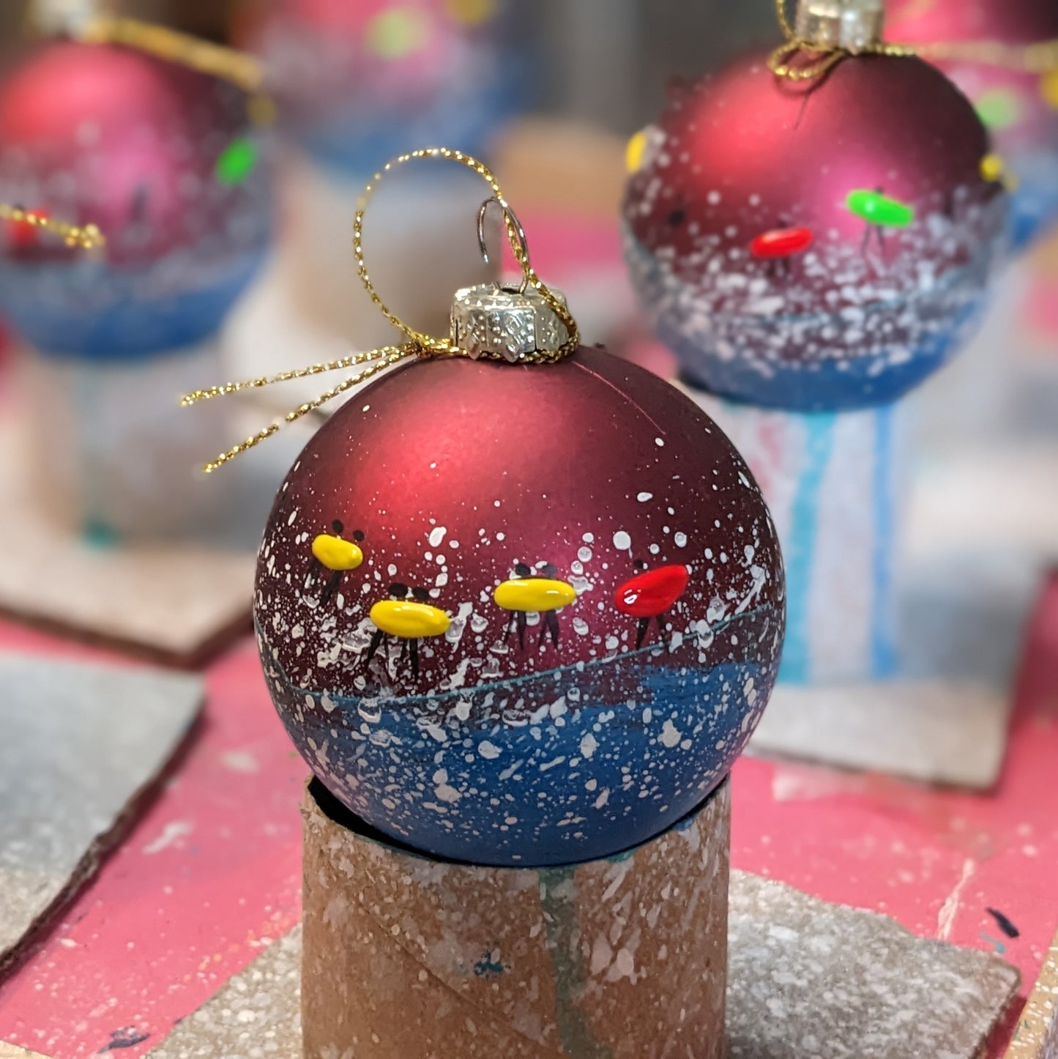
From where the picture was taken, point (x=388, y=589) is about 26.1 cm away.
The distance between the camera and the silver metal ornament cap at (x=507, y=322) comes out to 27.0 cm.
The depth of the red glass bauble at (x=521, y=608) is 25.8 cm.
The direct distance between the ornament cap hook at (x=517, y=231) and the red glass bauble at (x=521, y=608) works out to 4.3 cm.
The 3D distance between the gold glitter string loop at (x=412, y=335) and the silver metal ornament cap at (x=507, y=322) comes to 1.3 cm.
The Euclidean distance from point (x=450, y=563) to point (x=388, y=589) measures 0.7 cm.
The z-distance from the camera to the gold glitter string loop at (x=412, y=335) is 27.9 cm.
